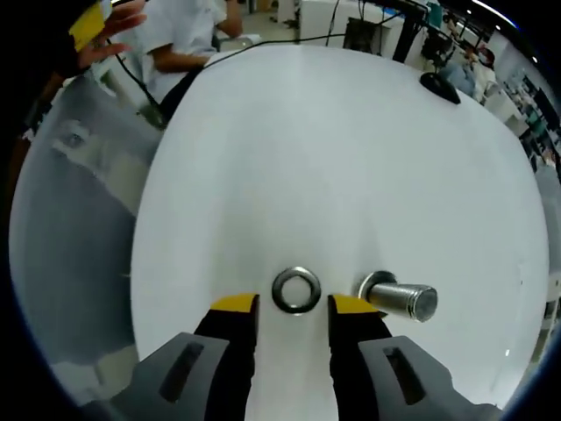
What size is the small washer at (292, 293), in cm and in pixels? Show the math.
Actual span ≈ 3.5 cm
Edge pixels: (278, 308), (313, 273)
Apparent span = √((313 − 278)² + (308 − 273)²) = 49 px
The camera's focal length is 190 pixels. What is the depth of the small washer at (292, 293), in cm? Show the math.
Distance = focal length × actual span ÷ apparent span = 190 × 3.5 ÷ 49 = 13.6 cm
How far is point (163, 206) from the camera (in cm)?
14.9
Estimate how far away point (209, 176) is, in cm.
15.6
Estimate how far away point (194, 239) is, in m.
0.139
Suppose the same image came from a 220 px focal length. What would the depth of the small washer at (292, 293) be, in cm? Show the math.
Distance = focal length × actual span ÷ apparent span = 220 × 3.5 ÷ 49 = 15.7 cm
